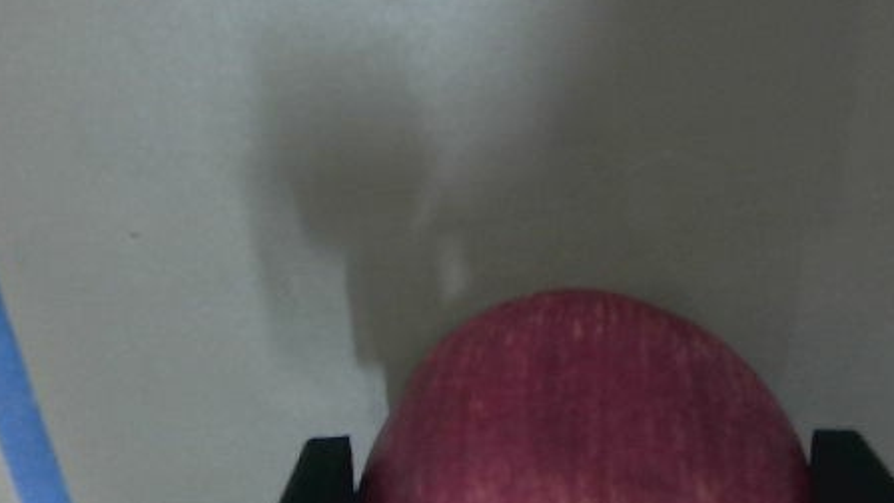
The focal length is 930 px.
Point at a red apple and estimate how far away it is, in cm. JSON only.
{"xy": [583, 454], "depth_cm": 13.0}
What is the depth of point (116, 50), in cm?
14.8
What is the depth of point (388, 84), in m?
0.15
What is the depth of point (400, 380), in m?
0.17
